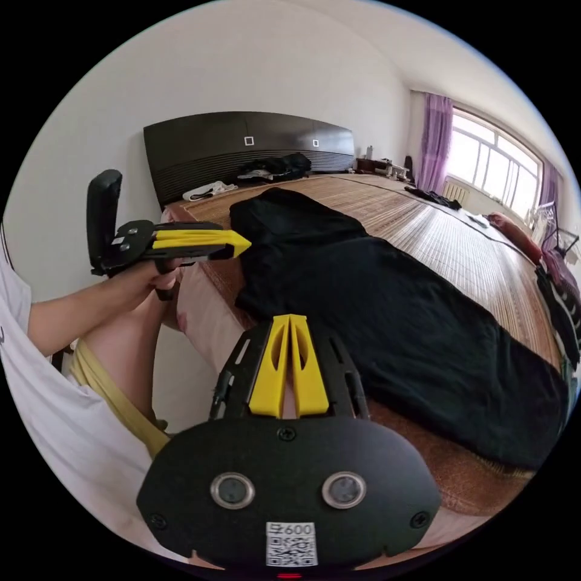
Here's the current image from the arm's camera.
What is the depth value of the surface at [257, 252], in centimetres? 37.5 cm.
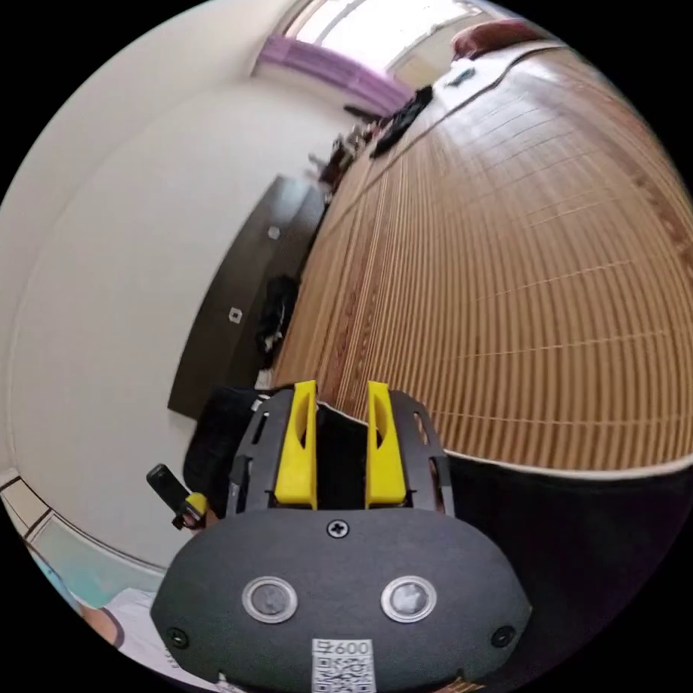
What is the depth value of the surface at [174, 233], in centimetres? 155.7 cm.
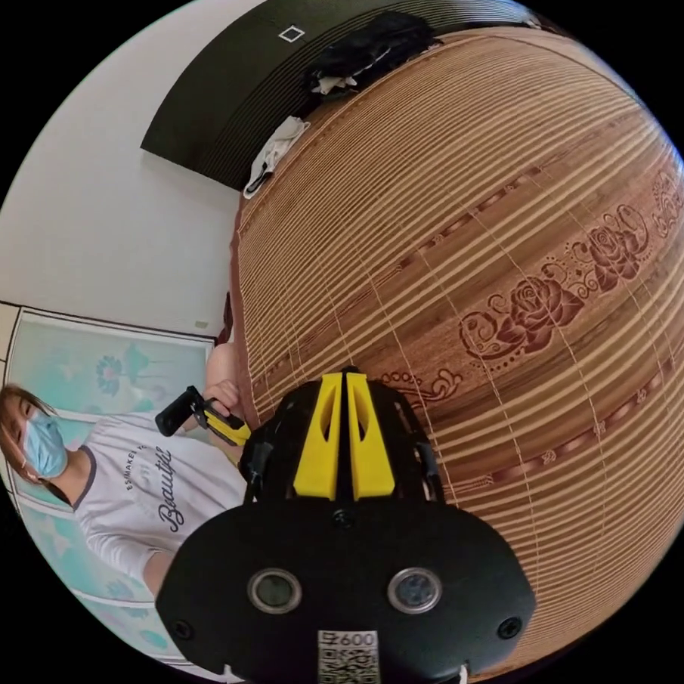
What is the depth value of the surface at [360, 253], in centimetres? 31.0 cm.
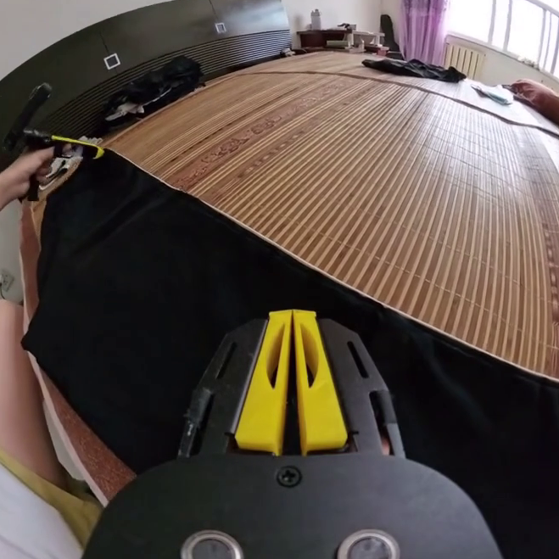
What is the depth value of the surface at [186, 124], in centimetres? 72.1 cm.
